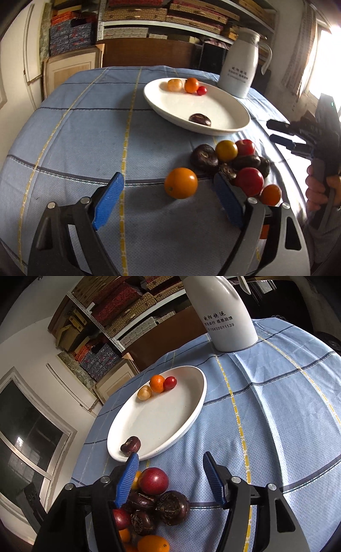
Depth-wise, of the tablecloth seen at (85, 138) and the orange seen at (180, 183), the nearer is the orange.
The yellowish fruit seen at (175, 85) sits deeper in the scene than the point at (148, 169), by 6.1 inches.
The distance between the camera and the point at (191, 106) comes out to 12.0 inches.
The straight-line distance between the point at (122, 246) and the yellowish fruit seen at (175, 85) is 13.8 inches.
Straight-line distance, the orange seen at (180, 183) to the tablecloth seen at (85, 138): 6.7 inches.
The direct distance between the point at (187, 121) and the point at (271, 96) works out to 64.7 inches.
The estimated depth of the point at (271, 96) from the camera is 46.1 inches.
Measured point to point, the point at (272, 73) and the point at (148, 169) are 69.7 inches apart.
